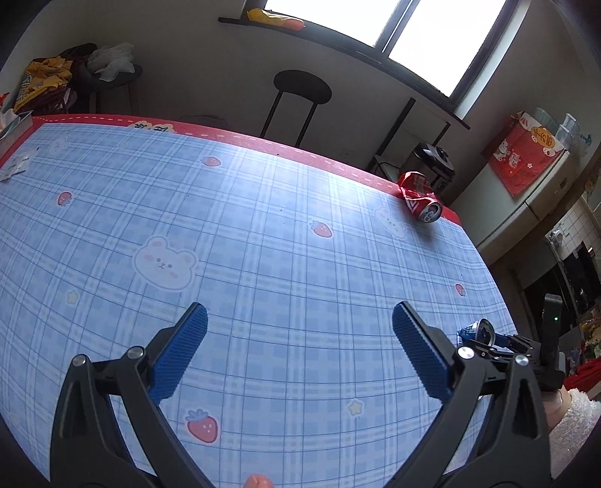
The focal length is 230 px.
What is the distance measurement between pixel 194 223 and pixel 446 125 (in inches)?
61.27

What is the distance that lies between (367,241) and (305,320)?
0.152 metres

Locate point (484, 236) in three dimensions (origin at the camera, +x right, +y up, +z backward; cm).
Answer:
(127.0, 3.0, -123.1)

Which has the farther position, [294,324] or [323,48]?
[323,48]

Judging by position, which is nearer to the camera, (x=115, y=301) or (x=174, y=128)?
(x=115, y=301)

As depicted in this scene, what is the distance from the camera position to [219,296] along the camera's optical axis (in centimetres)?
19.8

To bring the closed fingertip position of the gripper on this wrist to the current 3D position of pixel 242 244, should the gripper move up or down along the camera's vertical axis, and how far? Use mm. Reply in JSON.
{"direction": "up", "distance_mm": 31}

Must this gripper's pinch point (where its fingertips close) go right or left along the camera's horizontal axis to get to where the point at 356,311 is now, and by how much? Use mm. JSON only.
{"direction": "right", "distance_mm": 60}

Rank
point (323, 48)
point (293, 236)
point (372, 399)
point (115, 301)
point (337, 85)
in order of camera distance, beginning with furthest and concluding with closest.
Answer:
point (337, 85) → point (323, 48) → point (293, 236) → point (372, 399) → point (115, 301)

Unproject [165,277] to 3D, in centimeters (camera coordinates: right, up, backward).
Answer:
(-12.6, -3.4, -18.7)

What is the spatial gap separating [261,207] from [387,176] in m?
1.077

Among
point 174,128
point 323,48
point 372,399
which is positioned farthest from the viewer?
point 323,48

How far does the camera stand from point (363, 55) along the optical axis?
79.6 cm

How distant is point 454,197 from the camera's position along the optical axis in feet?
5.390

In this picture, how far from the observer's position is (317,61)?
0.827m

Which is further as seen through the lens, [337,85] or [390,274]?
[337,85]

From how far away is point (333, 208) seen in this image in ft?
1.075

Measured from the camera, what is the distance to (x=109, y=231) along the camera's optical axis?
0.608ft

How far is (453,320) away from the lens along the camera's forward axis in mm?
280

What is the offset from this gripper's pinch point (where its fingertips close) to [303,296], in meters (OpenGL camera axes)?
(0.003, -0.021, -0.097)

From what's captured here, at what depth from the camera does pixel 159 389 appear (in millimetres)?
57

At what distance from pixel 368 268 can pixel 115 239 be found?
0.297 meters

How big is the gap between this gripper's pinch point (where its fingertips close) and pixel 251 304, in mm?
90

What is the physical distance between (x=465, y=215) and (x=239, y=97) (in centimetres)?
167.2

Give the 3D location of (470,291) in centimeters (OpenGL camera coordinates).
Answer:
(31.1, -9.4, -33.5)

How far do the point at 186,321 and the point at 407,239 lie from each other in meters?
0.346

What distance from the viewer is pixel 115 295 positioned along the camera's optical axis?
155mm
